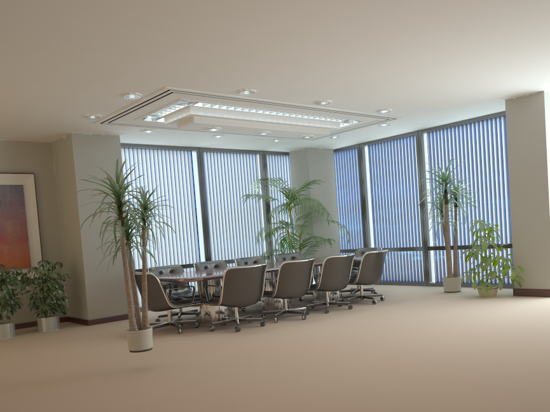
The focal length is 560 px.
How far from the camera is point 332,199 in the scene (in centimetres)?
1256

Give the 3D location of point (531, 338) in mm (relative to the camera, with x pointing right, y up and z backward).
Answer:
(2594, -1329, -5484)

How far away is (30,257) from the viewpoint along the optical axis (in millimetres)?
9268

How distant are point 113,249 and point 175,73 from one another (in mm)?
3957

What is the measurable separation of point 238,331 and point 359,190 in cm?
604

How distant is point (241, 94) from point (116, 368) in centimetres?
366

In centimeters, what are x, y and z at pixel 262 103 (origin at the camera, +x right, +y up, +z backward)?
(-16, 139, -788)

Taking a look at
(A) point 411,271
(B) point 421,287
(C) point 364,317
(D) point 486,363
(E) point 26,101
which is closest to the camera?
(D) point 486,363

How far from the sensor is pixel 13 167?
9280 mm

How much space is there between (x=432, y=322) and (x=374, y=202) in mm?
5436

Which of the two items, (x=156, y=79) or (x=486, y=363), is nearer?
(x=486, y=363)

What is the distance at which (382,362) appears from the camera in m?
4.94

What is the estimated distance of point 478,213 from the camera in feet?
33.4

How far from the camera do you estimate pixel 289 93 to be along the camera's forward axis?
744cm

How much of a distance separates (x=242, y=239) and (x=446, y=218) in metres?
4.33

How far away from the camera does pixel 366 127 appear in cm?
1019

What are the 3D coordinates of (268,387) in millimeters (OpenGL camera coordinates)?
(-58, -1465, -4408)

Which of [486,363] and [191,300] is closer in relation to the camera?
[486,363]

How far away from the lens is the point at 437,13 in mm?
5026

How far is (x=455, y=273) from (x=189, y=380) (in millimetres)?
6233

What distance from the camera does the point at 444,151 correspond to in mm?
10731

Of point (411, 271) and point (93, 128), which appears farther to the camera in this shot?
point (411, 271)

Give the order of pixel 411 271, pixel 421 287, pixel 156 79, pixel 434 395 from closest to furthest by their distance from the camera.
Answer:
pixel 434 395 → pixel 156 79 → pixel 421 287 → pixel 411 271
